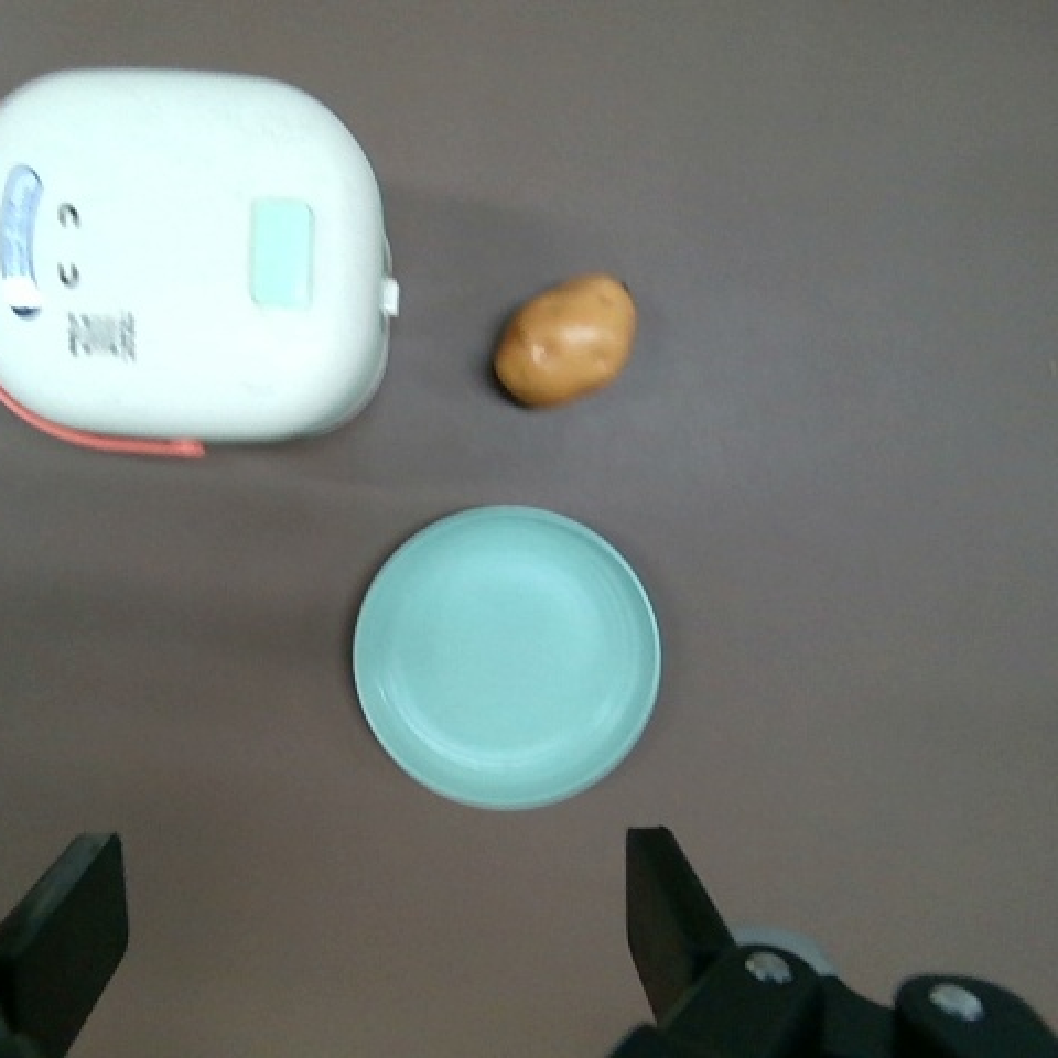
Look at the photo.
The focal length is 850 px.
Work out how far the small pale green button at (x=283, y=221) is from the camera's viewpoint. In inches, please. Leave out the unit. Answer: 14.3
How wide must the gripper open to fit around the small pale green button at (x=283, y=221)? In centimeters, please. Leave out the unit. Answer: 2.6
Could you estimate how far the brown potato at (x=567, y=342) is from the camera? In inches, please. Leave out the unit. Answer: 19.6
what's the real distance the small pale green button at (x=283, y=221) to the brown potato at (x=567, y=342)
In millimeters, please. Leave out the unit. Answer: 196
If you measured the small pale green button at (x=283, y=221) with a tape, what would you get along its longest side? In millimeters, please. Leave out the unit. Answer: 46
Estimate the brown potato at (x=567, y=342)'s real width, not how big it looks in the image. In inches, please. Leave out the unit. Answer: 3.5
